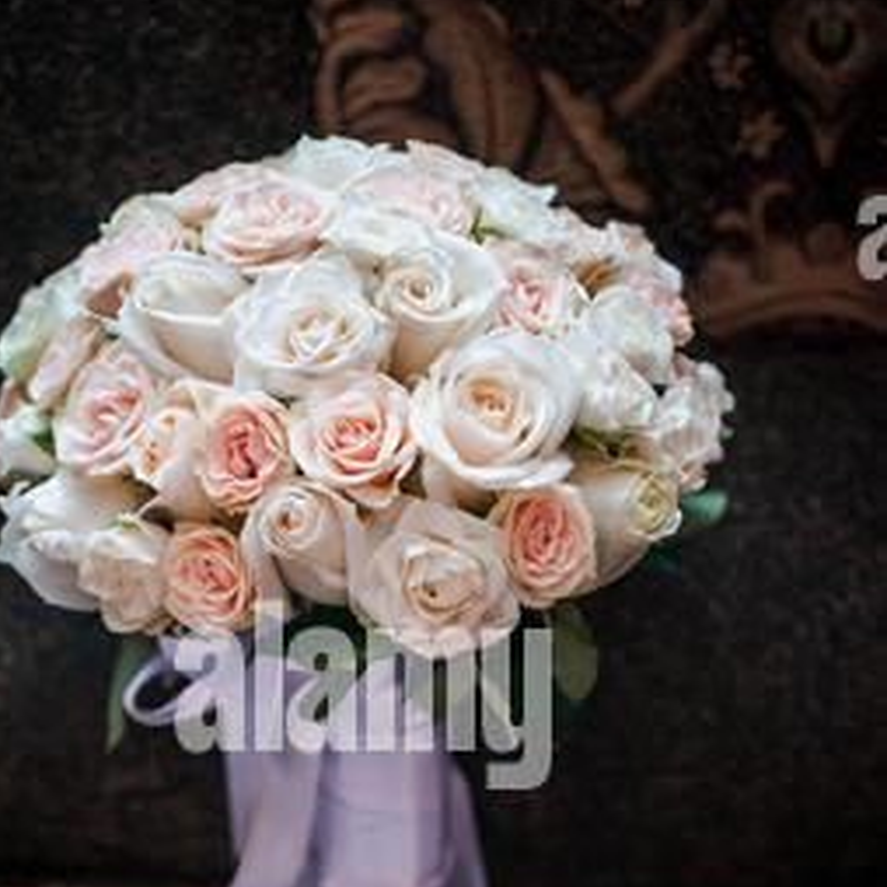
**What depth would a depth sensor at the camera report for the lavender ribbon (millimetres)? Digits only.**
1037

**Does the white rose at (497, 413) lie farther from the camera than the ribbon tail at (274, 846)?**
Nope

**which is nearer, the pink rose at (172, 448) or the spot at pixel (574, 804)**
pink rose at (172, 448)

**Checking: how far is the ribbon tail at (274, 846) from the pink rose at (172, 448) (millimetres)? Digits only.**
215

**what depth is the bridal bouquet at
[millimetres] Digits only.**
854

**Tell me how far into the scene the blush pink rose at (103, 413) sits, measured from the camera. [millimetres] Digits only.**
894

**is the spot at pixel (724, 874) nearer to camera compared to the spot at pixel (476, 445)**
Nope

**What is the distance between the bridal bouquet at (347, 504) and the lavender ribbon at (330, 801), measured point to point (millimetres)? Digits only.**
208

